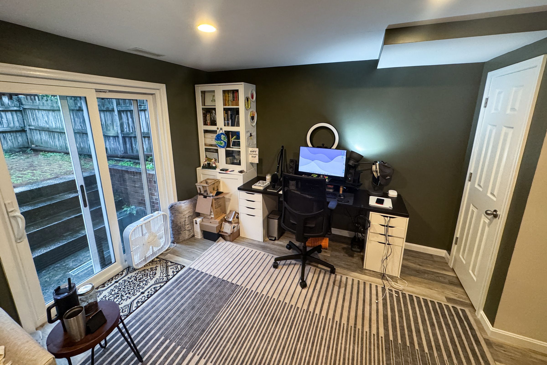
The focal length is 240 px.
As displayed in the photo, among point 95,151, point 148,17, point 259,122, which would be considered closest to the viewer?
point 148,17

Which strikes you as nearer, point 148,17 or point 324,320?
point 148,17

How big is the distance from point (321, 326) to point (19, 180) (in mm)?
2653

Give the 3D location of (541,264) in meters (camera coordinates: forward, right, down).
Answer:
(1.69, 1.88, 0.58)

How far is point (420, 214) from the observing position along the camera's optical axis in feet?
9.55

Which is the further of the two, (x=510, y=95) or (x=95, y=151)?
(x=95, y=151)

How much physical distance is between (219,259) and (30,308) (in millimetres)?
1592

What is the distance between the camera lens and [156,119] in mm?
2898

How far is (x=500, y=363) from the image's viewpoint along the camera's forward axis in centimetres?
171

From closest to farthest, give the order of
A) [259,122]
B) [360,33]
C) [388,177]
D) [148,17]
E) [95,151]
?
[148,17], [360,33], [95,151], [388,177], [259,122]

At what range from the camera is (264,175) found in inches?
144

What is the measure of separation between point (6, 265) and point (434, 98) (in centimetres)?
403

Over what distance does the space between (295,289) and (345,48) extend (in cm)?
235

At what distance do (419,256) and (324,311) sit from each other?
1551 millimetres

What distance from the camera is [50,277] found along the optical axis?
2193 millimetres

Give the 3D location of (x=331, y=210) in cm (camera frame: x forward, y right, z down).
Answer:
(240, 58, 28)

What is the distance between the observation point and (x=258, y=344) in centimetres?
183

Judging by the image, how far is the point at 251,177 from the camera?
3.52m

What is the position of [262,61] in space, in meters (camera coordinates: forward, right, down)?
(2.82, -0.13, -1.41)

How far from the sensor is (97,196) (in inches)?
95.2

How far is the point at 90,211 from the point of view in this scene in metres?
2.38

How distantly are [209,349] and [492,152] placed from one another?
284 cm

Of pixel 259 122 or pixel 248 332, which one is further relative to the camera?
pixel 259 122
